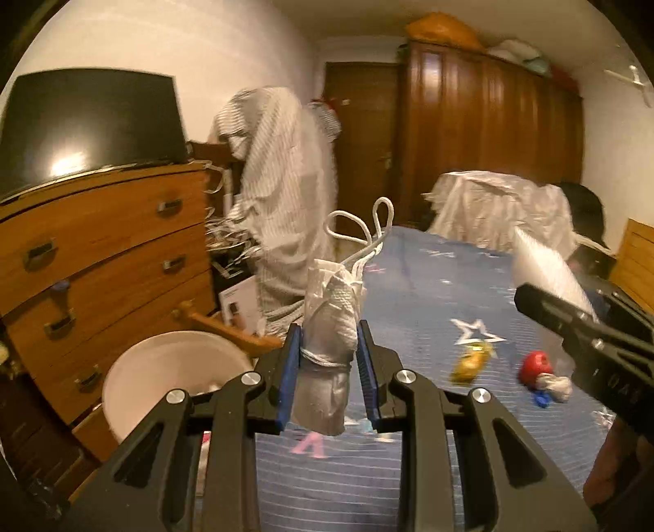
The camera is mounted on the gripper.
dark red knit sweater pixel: no dark red knit sweater in view
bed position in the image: <429, 295>
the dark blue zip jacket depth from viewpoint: not visible
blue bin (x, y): not found
